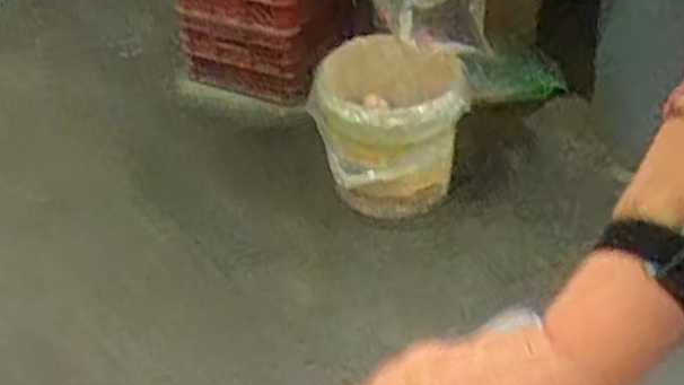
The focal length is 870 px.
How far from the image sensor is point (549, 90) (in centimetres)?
206.1

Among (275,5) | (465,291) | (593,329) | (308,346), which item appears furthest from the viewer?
(275,5)

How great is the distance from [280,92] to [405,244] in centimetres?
68.6

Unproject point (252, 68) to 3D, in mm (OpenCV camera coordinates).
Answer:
(-217, -299, 2096)

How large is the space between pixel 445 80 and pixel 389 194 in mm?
263

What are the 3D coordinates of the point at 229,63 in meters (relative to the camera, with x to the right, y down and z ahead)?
(-0.268, -0.307, 2.070)

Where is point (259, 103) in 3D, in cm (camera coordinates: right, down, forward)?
(-20.5, -22.0, 214.4)

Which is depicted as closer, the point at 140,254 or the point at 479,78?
the point at 140,254

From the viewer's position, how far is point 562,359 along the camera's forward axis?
44.6 cm

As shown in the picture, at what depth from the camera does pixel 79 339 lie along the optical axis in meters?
1.533

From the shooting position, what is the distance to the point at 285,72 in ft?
7.132

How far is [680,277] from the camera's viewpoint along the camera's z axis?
43.6 centimetres

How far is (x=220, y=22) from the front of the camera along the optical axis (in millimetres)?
1984

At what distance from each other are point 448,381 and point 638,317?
0.101 m

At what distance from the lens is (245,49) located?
200.6 cm

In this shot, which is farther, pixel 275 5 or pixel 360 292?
pixel 275 5

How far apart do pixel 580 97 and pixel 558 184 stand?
0.406 meters

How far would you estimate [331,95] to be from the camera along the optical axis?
1714mm

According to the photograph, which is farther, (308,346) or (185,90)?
(185,90)

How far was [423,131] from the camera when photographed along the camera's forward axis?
5.362 ft

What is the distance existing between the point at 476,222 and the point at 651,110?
1.510ft

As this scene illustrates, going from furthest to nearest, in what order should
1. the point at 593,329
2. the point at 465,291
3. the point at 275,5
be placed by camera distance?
1. the point at 275,5
2. the point at 465,291
3. the point at 593,329

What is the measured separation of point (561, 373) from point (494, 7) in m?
1.480
